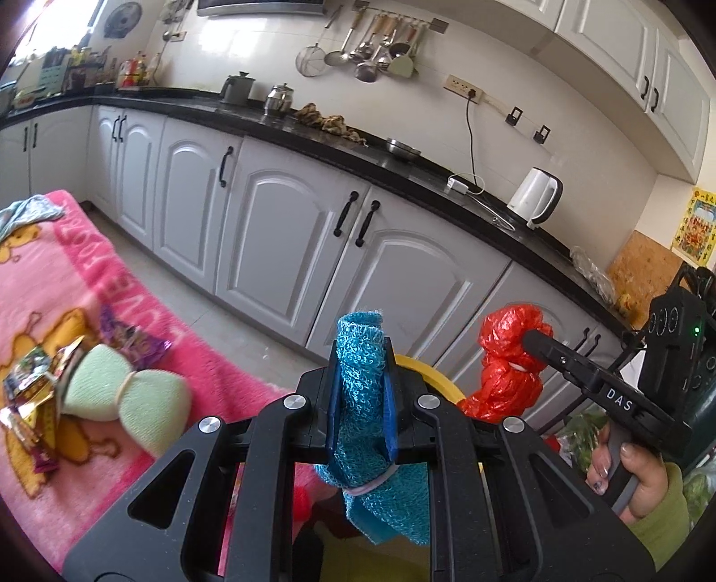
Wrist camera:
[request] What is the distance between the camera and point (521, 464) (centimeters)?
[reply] 4.9
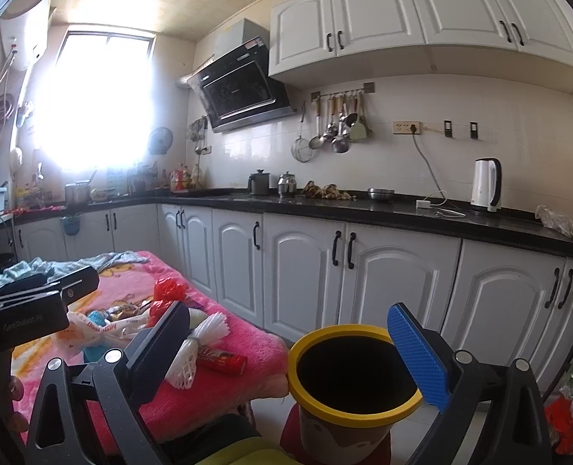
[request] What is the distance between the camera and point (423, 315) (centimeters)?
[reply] 67.7
